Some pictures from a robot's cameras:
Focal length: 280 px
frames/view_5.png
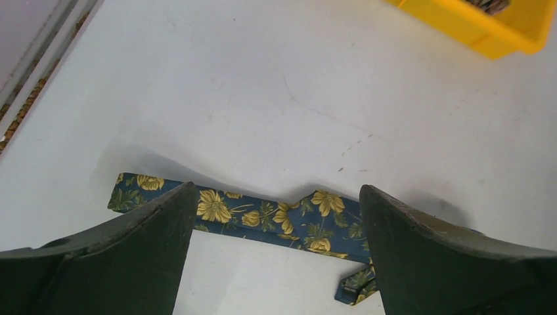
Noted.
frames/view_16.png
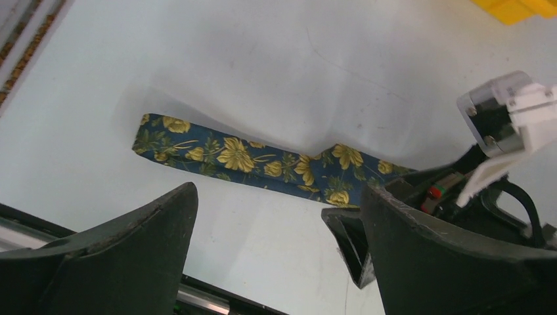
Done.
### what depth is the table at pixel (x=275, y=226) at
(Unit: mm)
334

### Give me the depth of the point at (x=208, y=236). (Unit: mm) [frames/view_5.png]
324

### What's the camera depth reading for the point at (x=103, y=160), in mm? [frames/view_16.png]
294

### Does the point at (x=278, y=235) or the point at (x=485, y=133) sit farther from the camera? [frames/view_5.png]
point at (x=485, y=133)

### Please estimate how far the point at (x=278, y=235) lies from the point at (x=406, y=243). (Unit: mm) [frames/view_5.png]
247

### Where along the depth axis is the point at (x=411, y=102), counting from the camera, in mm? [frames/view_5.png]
390

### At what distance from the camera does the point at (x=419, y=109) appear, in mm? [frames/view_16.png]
383

